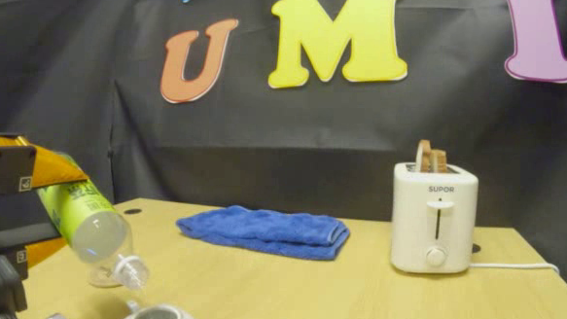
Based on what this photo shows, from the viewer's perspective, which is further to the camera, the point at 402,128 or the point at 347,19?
the point at 347,19

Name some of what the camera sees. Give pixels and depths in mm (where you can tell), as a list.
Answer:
- white toaster (435, 219): 367 mm
- bottle (95, 226)
- folded blue cloth (264, 230): 569 mm

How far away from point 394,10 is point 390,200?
50.0 cm

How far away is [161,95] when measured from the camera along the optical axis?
3.258ft

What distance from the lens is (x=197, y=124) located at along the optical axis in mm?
901

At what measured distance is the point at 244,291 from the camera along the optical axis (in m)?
0.379

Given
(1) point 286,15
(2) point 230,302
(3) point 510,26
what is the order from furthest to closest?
(1) point 286,15, (3) point 510,26, (2) point 230,302

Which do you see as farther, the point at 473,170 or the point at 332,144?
the point at 332,144

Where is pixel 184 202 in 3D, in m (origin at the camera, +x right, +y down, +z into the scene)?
(-0.327, 0.146, 0.956)

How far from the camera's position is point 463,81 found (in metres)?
0.515

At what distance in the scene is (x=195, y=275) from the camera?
42.8 centimetres

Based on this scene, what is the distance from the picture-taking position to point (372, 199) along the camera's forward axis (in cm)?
65.5

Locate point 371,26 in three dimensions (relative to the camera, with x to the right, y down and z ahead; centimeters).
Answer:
(17.8, -35.4, 62.8)

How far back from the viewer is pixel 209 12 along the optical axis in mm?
923

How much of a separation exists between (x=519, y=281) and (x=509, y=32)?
0.531 m

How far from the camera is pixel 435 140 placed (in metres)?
0.562

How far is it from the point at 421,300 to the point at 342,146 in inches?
16.77

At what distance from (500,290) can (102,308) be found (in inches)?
21.10
